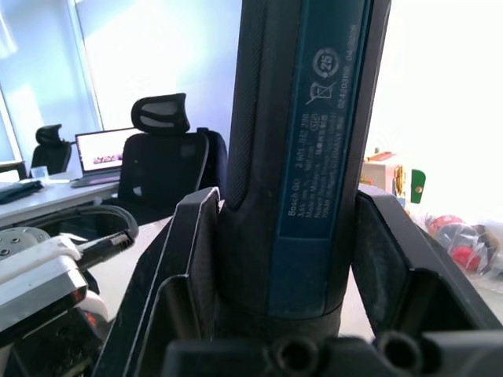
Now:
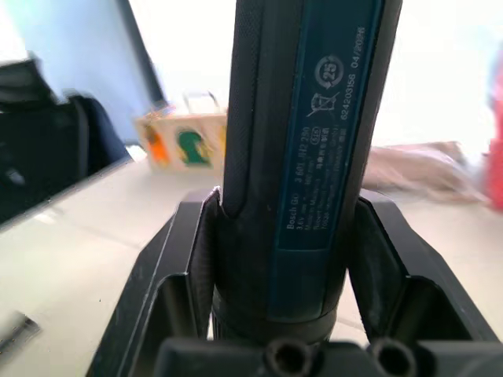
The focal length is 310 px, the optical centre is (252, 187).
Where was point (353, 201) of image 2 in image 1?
on the gripper
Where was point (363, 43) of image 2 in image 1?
on the gripper
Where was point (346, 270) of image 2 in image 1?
on the gripper
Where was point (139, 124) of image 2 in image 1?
hidden
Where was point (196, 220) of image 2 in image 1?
on the gripper
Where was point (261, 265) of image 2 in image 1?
on the gripper
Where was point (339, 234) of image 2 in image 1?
on the gripper
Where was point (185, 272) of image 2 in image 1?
on the gripper
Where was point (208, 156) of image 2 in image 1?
hidden
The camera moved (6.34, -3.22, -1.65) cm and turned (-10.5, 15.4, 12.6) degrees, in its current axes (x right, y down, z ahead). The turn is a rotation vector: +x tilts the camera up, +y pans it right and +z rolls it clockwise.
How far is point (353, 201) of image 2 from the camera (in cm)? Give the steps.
Same point in image 1: it moves with the camera, so can't triangulate
Estimated depth ~ 7.0 cm
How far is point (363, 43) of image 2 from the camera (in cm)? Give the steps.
Same point in image 1: it moves with the camera, so can't triangulate
Estimated depth ~ 5.7 cm
